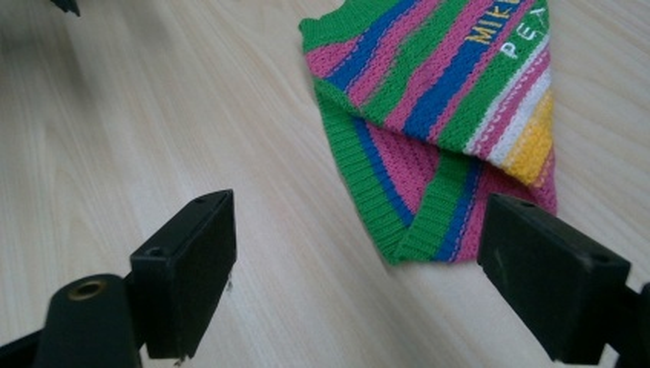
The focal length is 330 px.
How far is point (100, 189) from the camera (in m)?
0.213
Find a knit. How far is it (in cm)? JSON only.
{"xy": [451, 85], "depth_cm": 17.4}
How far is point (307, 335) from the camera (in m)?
0.161
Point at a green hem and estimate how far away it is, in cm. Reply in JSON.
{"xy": [430, 223], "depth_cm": 16.3}
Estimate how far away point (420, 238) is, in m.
0.159
